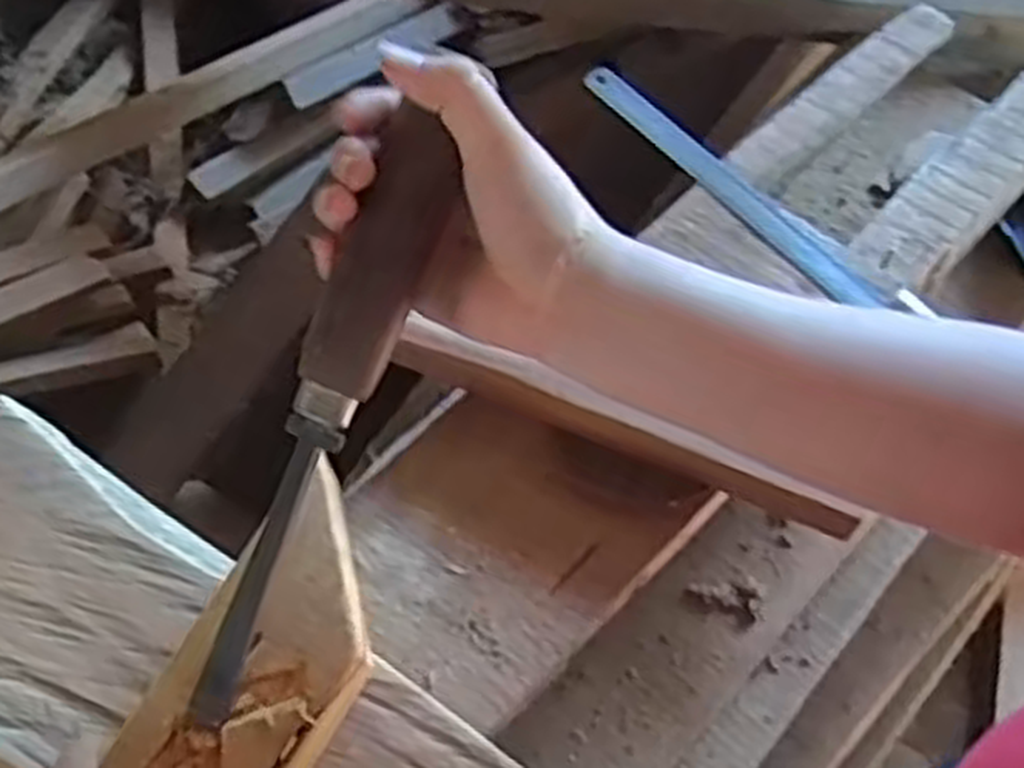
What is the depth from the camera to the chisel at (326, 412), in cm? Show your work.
Edges: (438, 117), (206, 730)
Actual size across the view: about 24.2 cm
Apparent size = sqrt((438 - 206)^2 + (730 - 117)^2) = 655 px
Focal length: about 1070 px
Distance from the camera = focal length * actual size / apparent size = 1070 * 24.2 / 655 = 39.5 cm
